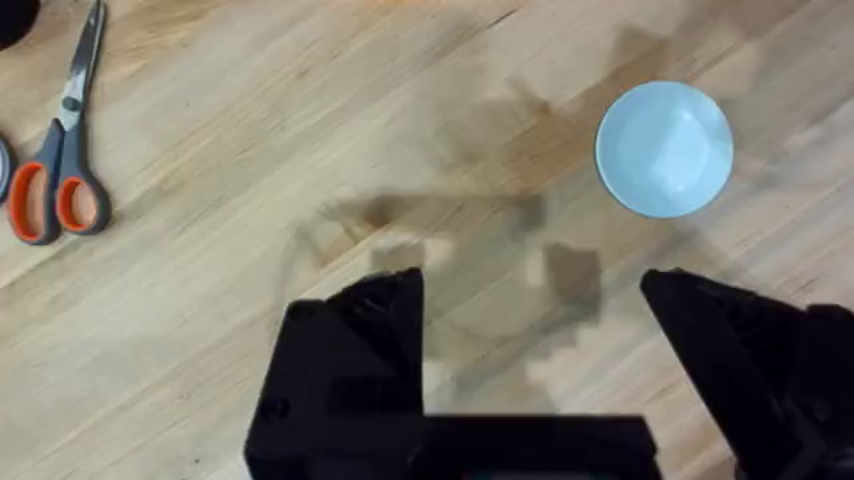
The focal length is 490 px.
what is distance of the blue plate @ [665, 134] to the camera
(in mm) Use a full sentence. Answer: Seen from the camera, the blue plate @ [665, 134] lies at a depth of 409 mm.
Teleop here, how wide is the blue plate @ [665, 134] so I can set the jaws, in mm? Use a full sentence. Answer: The blue plate @ [665, 134] has a width of 115 mm.
